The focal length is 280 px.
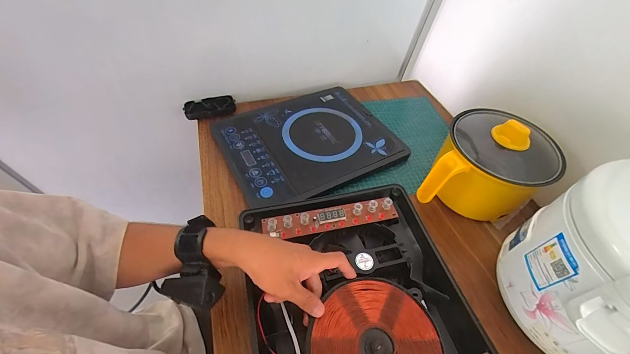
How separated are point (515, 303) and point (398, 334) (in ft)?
0.551

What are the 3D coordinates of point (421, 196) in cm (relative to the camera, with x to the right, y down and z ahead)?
(18.6, 3.4, 49.3)

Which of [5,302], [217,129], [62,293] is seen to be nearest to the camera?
[5,302]

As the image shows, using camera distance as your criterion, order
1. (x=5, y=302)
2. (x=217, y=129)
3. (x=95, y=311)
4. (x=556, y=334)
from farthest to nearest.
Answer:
(x=217, y=129), (x=556, y=334), (x=95, y=311), (x=5, y=302)

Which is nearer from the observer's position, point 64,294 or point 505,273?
point 64,294

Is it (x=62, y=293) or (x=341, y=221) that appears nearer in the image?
(x=62, y=293)

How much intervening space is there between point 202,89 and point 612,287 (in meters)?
0.757

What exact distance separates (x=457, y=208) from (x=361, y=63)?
487mm

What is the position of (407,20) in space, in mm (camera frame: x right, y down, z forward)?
(229, -390, 702)

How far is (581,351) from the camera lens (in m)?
0.316

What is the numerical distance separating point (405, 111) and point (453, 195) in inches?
12.06

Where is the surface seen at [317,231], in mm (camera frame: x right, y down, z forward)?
(4, 82, 426)

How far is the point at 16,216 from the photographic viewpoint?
10.82 inches

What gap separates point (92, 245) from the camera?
32.6 cm

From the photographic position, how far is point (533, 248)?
13.93 inches

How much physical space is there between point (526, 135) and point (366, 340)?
375 mm

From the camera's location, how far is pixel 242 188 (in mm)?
522

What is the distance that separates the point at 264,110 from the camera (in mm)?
662

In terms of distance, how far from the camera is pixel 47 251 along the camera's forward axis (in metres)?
0.285

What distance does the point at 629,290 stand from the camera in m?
0.247

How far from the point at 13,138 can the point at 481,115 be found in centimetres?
100.3

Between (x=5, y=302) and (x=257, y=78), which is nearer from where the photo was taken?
(x=5, y=302)

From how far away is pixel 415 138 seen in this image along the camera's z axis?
653 mm
